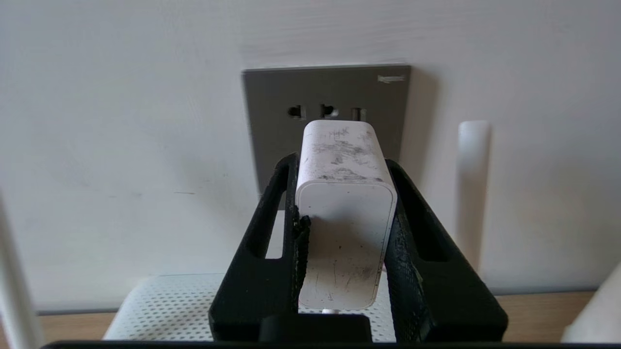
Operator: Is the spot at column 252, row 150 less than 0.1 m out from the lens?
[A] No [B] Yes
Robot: A
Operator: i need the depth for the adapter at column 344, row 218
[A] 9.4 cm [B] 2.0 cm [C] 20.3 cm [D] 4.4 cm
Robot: A
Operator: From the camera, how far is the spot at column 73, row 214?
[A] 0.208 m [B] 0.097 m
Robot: A
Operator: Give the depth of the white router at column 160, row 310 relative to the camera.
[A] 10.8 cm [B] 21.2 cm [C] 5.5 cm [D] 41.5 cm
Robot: B
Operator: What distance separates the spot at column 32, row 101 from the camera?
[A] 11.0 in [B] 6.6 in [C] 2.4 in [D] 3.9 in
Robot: B
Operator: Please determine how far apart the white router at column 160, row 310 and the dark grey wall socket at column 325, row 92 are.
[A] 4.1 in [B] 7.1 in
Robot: B
